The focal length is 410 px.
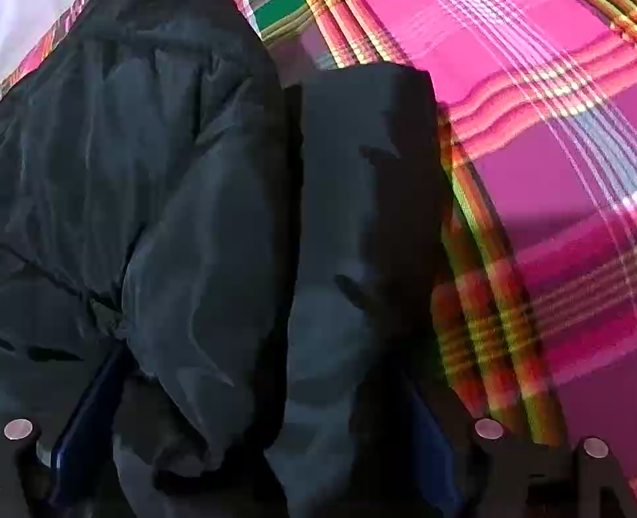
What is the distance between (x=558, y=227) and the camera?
0.105m

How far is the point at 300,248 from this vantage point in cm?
10.4

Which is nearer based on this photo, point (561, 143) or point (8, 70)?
point (561, 143)

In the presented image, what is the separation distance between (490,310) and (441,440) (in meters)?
0.046

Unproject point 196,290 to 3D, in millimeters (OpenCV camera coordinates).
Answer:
(-30, 8, 97)

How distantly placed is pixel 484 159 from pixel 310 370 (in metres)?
0.086

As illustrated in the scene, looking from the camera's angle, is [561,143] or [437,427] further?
[561,143]

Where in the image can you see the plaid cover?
(616, 128)

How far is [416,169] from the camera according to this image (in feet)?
0.356

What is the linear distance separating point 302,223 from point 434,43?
0.358ft

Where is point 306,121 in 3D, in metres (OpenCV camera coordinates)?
(-0.003, -0.041, 0.116)

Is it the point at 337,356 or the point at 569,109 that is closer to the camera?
the point at 337,356

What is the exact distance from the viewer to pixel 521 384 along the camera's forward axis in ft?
0.321

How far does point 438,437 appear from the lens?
77mm

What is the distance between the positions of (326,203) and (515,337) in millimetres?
65

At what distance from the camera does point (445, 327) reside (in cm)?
11.2

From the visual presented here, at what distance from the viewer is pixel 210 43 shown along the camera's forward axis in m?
0.126

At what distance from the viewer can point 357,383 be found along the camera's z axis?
0.091m
